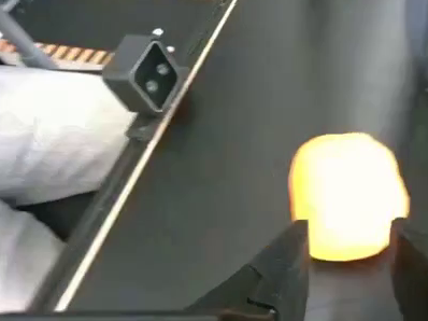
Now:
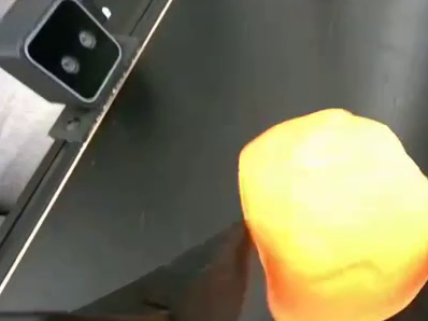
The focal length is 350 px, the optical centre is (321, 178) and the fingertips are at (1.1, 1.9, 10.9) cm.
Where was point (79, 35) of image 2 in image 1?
[157, 65]
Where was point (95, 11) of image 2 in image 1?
[165, 50]
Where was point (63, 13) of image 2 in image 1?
[152, 52]
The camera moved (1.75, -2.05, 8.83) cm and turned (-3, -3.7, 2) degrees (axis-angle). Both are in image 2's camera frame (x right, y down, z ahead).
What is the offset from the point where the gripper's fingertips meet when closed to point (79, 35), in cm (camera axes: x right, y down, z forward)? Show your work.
In image 1: (157, 65)
Lens distortion: small
Without the rotation = (157, 65) rotated by (3, 3.7, -2) degrees = (177, 53)
Parallax in x = 177 - 79 = 98 px
Pixels from centre = 177 - 321 = -144 px
Depth = (focal length · move right - pixels from centre · move ahead) / parallax = (350 · 1.75 - (-144) · 8.83) / 98 = (612.5 - (-1271.52)) / 98 = 1884.02 / 98 = 19.2 cm
Right of the camera ≈ -13.5 cm
Down from the camera ≈ -8.0 cm
From the fingertips = (right, down, depth) - fingertips = (-13.5, -8.0, 19.2) - (1.1, 1.9, 10.9) = (-14.6, -9.9, 8.3) cm
Between the fingers? no
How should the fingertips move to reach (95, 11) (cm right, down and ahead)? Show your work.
In image 1: (165, 50)
Lens distortion: small
Without the rotation = (165, 50) rotated by (3, 3.7, -2) degrees = (184, 38)
Parallax in x = 184 - 95 = 89 px
Pixels from centre = 184 - 321 = -137 px
Depth = (focal length · move right - pixels from centre · move ahead) / parallax = (350 · 1.75 - (-137) · 8.83) / 89 = (612.5 - (-1209.71)) / 89 = 1822.21 / 89 = 20.5 cm
Right of the camera ≈ -13.5 cm
Down from the camera ≈ -9.9 cm
From the fingertips = (right, down, depth) - fingertips = (-13.5, -9.9, 20.5) - (1.1, 1.9, 10.9) = (-14.6, -11.8, 9.6) cm
Between the fingers? no
